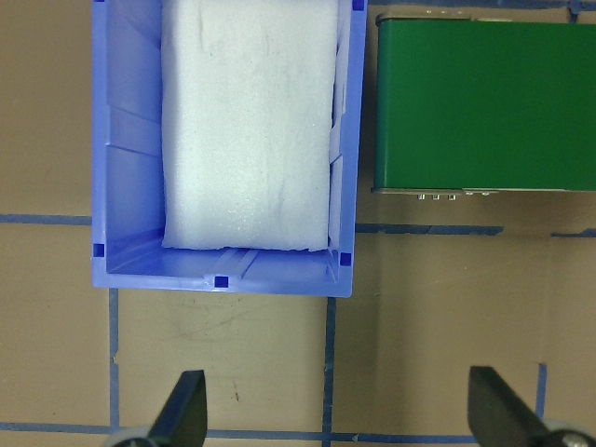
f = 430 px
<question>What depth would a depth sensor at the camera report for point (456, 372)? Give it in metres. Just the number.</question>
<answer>0.483</answer>
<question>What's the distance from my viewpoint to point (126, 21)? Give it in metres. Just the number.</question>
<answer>0.351</answer>
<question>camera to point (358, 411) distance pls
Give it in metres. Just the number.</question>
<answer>0.486</answer>
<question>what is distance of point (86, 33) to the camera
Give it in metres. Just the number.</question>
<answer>0.452</answer>
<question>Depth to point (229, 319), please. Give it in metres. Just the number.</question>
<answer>0.478</answer>
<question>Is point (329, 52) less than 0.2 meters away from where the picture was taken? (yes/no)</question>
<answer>no</answer>
